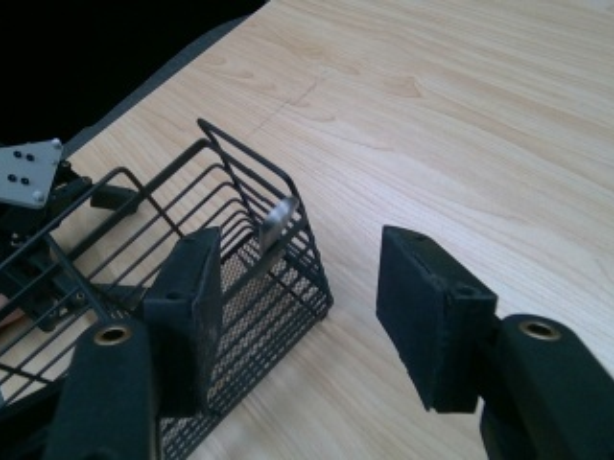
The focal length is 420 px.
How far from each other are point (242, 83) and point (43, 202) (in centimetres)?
24.8

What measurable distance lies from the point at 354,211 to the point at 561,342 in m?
0.257

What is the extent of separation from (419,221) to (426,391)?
0.778ft

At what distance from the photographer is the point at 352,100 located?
0.385m

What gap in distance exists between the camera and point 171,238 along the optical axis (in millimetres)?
345

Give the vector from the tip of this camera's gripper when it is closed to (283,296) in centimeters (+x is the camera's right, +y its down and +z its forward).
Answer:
(-1.4, 3.6, 15.5)

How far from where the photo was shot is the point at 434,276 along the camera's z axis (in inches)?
3.17

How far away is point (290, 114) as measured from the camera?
0.392 meters

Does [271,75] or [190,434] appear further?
[271,75]

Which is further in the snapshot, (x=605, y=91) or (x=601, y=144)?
(x=605, y=91)

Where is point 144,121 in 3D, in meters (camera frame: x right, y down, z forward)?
(-0.172, -0.115, 0.428)

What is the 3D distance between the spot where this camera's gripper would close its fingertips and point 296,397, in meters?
0.177

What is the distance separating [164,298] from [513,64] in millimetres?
392

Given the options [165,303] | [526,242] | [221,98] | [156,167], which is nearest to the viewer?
[165,303]

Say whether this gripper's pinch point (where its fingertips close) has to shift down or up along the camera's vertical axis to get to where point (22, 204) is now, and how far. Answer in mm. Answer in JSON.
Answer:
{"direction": "up", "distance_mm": 22}

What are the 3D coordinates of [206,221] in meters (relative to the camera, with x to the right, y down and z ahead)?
(-0.082, -0.007, 0.335)

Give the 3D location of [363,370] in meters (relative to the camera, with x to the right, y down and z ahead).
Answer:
(0.034, 0.087, 0.262)

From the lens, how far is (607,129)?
320 mm

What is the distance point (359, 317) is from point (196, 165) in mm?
207

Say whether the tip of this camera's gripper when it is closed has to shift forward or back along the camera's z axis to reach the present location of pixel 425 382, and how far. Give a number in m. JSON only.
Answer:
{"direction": "back", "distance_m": 0.030}

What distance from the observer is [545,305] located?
26.4 cm

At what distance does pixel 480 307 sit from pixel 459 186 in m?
0.261

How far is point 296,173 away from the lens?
35.3 centimetres

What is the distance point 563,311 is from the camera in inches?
10.26

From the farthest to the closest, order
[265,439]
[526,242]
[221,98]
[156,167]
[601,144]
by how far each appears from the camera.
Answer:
[221,98], [156,167], [601,144], [526,242], [265,439]

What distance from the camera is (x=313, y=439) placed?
24.6 centimetres
